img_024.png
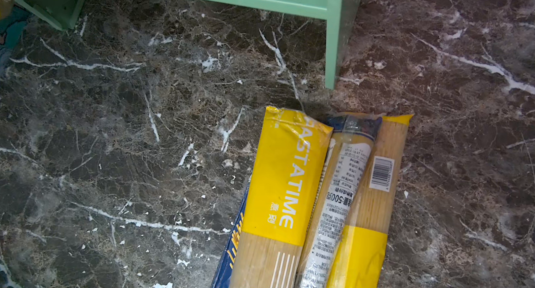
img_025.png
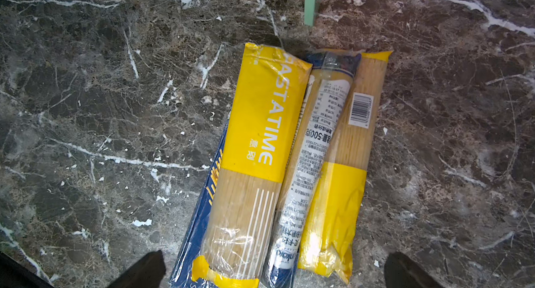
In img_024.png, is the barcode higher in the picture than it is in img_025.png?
no
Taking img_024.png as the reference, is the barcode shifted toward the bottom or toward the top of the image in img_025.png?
toward the top
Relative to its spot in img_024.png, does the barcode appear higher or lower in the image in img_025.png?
higher
